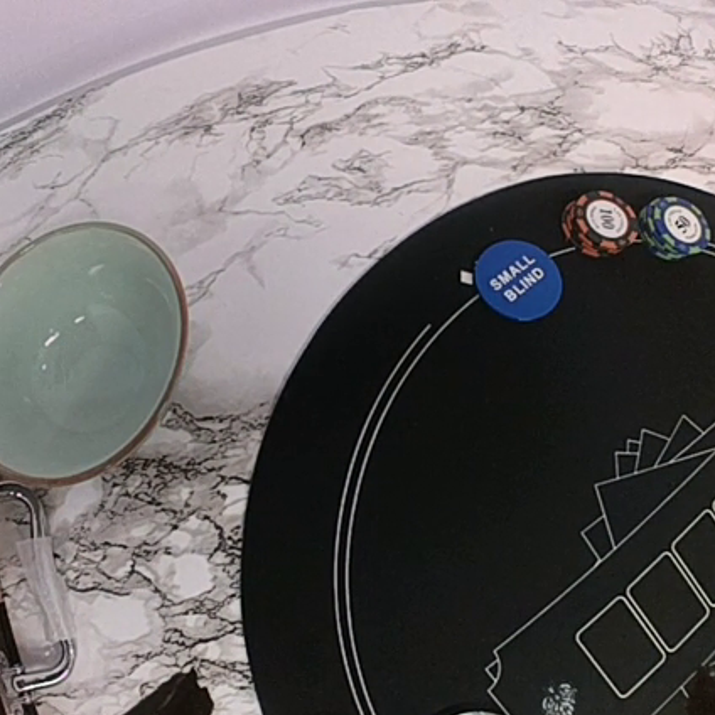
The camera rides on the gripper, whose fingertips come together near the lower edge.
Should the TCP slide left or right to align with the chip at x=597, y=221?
Pretty sure it's right.

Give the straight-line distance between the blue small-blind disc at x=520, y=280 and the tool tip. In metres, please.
0.247 metres away.

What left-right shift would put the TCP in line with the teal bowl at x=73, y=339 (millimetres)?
About 181 millimetres left.

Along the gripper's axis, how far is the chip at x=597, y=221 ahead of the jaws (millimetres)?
264 millimetres in the pointing direction.

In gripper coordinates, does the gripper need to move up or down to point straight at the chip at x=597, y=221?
Go up.

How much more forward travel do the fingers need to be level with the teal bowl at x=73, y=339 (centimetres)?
Approximately 16.6 centimetres.

